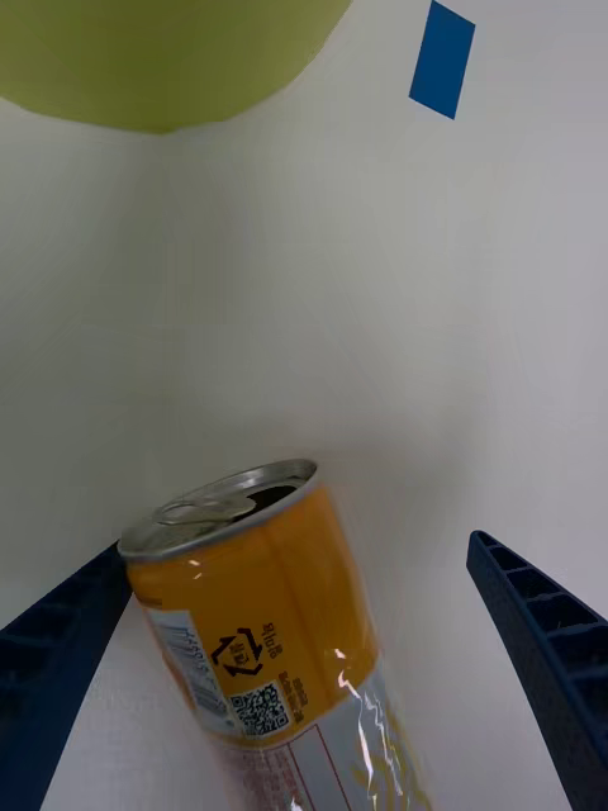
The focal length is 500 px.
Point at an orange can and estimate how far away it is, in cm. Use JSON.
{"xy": [261, 607], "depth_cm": 10.0}
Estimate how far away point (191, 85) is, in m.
0.128
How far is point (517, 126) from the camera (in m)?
0.186
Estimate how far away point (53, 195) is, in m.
0.136
